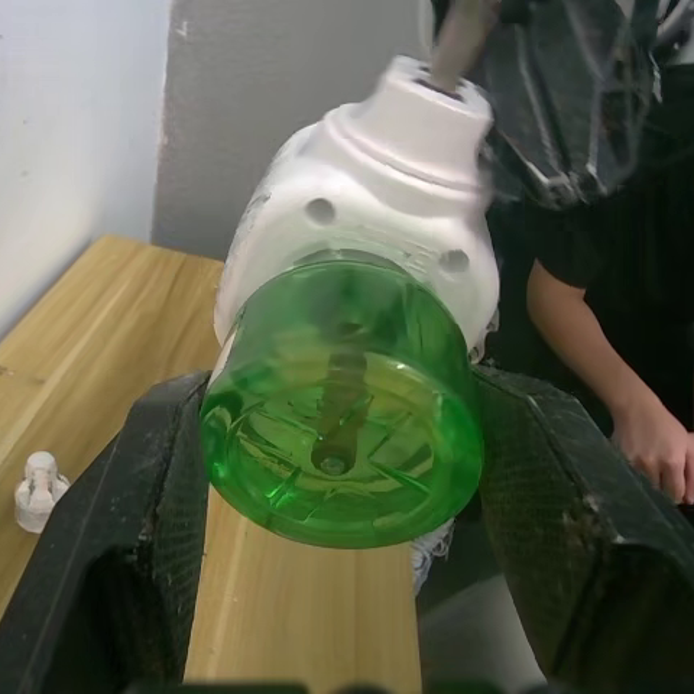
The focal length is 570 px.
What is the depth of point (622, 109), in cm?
8.3
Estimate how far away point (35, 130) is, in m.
0.394
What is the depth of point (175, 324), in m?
0.453
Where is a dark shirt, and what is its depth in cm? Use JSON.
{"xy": [642, 291], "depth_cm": 77.6}
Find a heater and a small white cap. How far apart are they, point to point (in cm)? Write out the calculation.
Heater: at (389, 187), depth ~ 9.0 cm
Small white cap: at (42, 487), depth ~ 27.8 cm
Offset across the image ~ 16.7 cm
Depth offset = 27.8 - 9.0 = 18.8 cm
Distance = sqrt(offset across the image**2 + depth offset**2) = sqrt(16.7**2 + 18.8**2) = 25.1 cm
